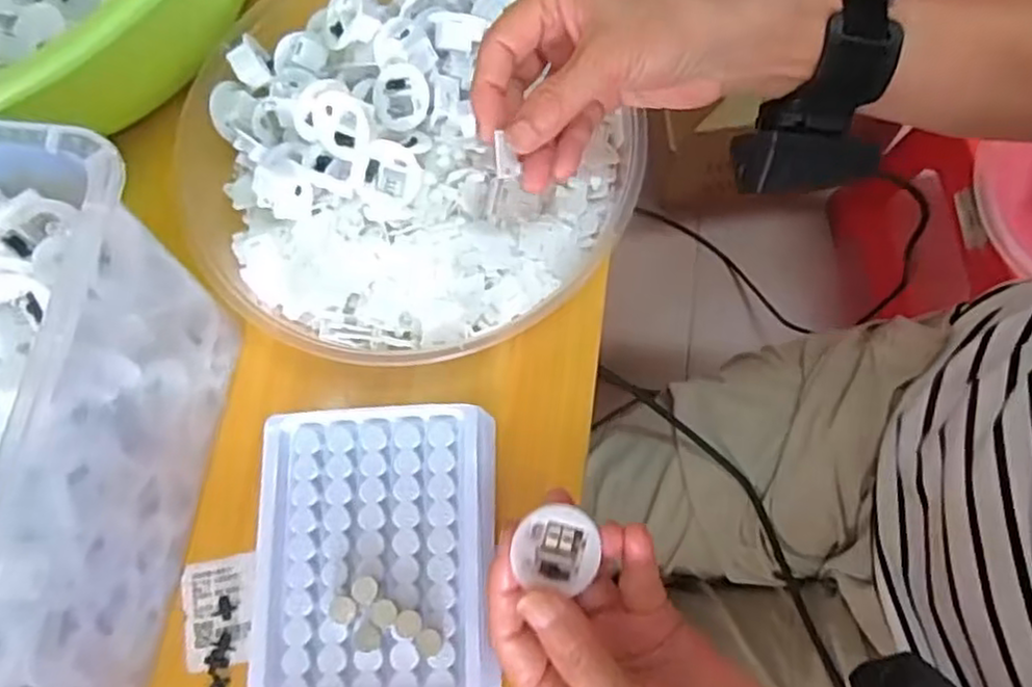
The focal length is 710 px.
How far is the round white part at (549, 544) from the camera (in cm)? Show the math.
Edges: (566, 503), (566, 596)
True span: about 3.4 cm
Apparent span = 596 - 503 = 93 px
Depth = focal length * true span / apparent span = 710 * 3.4 / 93 = 26.0 cm
